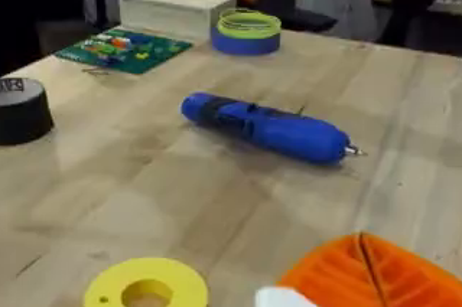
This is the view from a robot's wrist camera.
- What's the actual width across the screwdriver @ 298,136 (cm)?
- 4.4 cm or so.
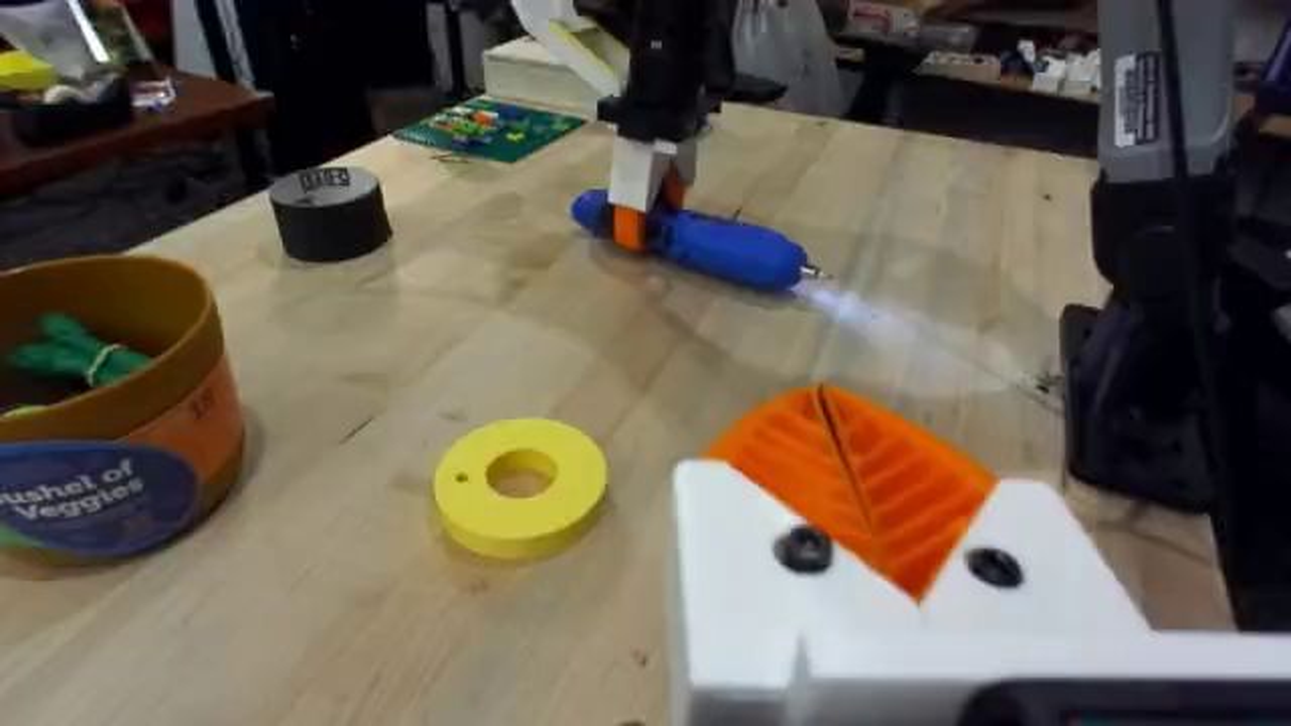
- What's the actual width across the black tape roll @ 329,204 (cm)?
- 8.2 cm or so.
